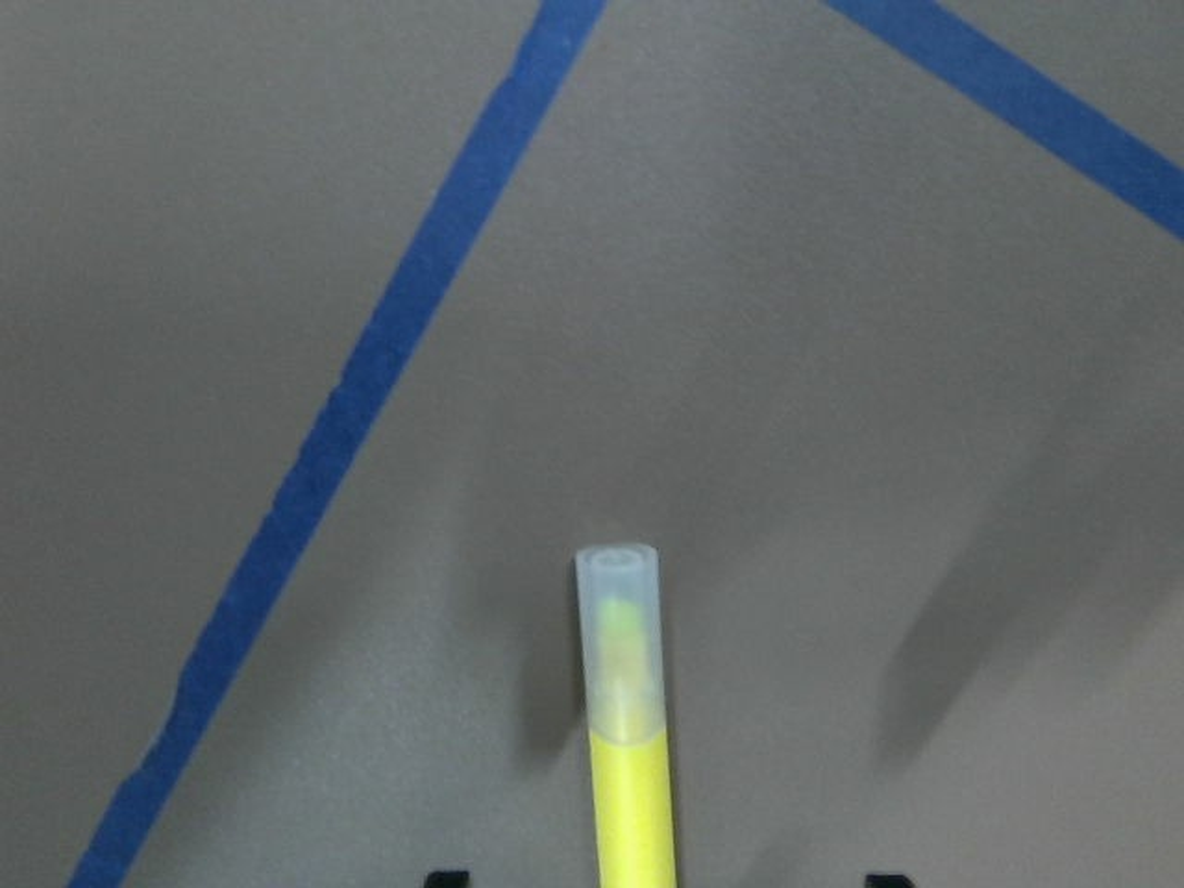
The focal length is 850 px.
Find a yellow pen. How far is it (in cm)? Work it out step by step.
Position in the image: (629, 787)
Edge pixels: (588, 719), (667, 714)
Span in pixels = √((667 - 588)² + (719 - 714)²) = 79 px
Actual span ≈ 1.6 cm
Depth = focal length · actual span / span in pixels = 850 · 1.6 / 79 = 17.2 cm
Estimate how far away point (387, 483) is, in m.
0.17
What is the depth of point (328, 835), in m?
0.18
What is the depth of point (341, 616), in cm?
17.5
